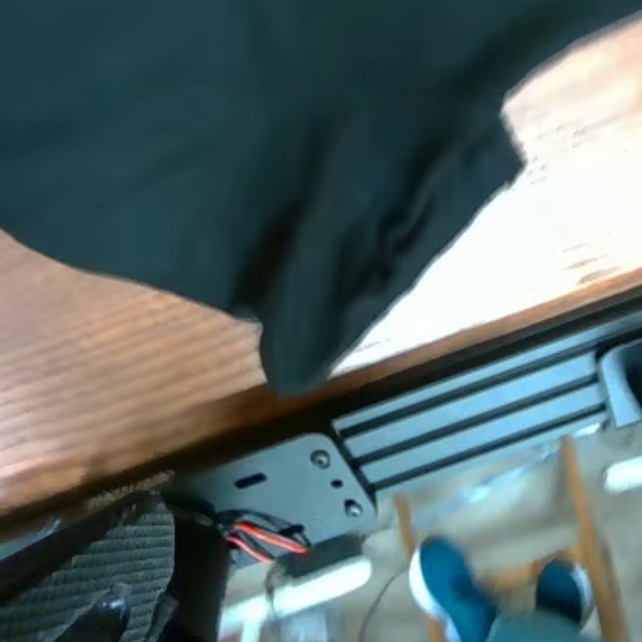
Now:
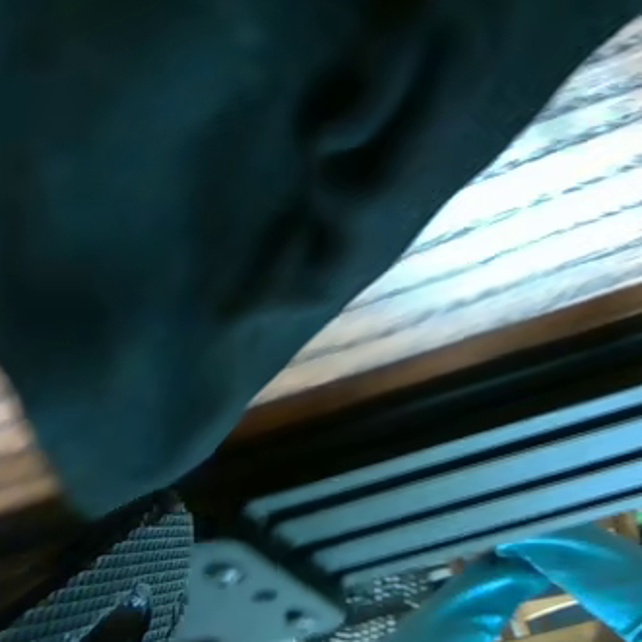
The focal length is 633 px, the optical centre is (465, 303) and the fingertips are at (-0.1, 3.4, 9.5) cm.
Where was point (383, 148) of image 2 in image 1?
[412, 236]
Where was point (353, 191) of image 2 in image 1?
[397, 256]
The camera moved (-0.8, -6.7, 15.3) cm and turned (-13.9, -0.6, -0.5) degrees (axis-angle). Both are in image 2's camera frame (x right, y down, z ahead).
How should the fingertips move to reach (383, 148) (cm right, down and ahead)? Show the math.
Match in image 1: (412, 236)
Lens distortion: small
Corrected for the turn = (412, 236) rotated by (13.9, 0.6, 0.5) degrees = (417, 73)
Disparity in y = 73 - 148 = -75 px
Pixels from centre = 73 - 303 = -230 px
Depth = (focal length * move down - pixels from centre * move ahead) / disparity = (633 * (-6.7) - (-230) * 15.3) / (-75) = (-4241.1 - (-3519)) / (-75) = -722.1 / (-75) = 9.6 cm
Right of the camera = (x - centre x) * depth / focal length = (383 - 465) * 9.6 / 633 = -1.2 cm
Down from the camera = (y - centre y) * depth / focal length = (148 - 303) * 9.6 / 633 = -2.4 cm
From the fingertips = (right, down, depth) - fingertips = (-1.2, -2.4, 9.6) - (-0.1, 3.4, 9.5) = (-1.1, -5.8, 0.1) cm
Is that point where the fingertips would close? no
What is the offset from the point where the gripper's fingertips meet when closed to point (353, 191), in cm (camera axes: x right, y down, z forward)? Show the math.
Match in image 1: (397, 256)
Lens distortion: small
Corrected for the turn = (397, 256) rotated by (13.9, 0.6, 0.5) degrees = (402, 95)
Disparity in y = 95 - 191 = -96 px
Pixels from centre = 95 - 303 = -208 px
Depth = (focal length * move down - pixels from centre * move ahead) / disparity = (633 * (-6.7) - (-208) * 15.3) / (-96) = (-4241.1 - (-3182.4)) / (-96) = -1058.7 / (-96) = 11.0 cm
Right of the camera = (x - centre x) * depth / focal length = (353 - 465) * 11.0 / 633 = -1.9 cm
Down from the camera = (y - centre y) * depth / focal length = (191 - 303) * 11.0 / 633 = -1.9 cm
From the fingertips = (right, down, depth) - fingertips = (-1.9, -1.9, 11.0) - (-0.1, 3.4, 9.5) = (-1.8, -5.3, 1.5) cm
Is that point where the fingertips would close? no
